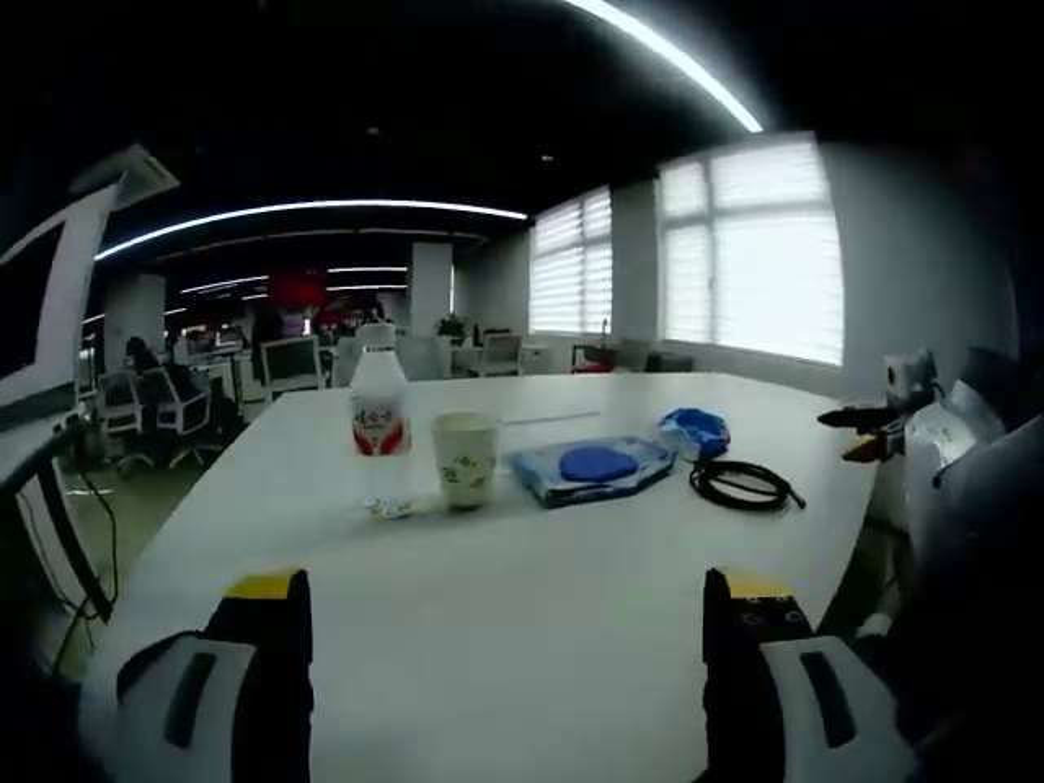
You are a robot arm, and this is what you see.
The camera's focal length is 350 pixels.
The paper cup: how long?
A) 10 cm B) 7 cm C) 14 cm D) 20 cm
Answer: A) 10 cm
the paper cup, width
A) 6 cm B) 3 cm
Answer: A) 6 cm
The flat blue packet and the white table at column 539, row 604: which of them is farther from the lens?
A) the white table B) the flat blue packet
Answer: B) the flat blue packet
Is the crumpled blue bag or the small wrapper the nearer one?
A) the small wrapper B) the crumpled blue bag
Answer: A) the small wrapper
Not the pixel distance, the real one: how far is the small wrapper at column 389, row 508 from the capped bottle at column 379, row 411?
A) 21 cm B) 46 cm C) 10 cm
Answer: C) 10 cm
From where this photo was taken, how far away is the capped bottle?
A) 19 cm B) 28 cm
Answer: B) 28 cm
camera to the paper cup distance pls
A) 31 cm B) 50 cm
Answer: A) 31 cm
